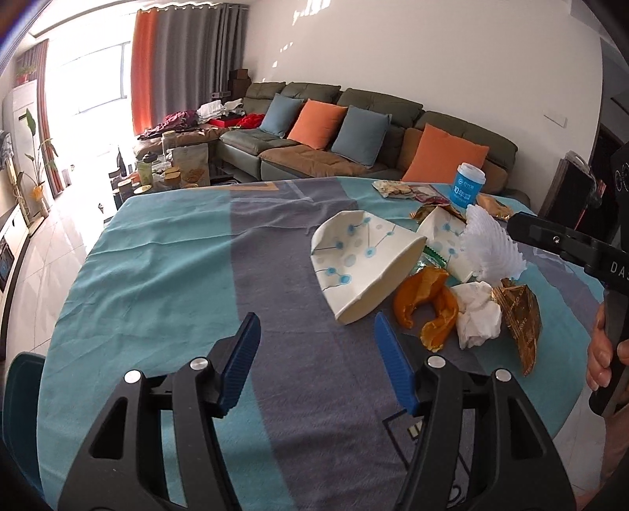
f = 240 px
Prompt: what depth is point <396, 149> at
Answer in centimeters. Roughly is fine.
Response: 140 centimeters

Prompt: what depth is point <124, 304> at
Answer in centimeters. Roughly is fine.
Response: 15 centimeters

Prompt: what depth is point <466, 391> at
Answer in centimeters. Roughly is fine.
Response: 6 centimeters

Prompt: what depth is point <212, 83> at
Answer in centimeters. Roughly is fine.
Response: 257 centimeters

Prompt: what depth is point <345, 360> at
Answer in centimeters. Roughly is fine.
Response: 15 centimeters

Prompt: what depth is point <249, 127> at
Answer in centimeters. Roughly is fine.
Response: 207 centimeters

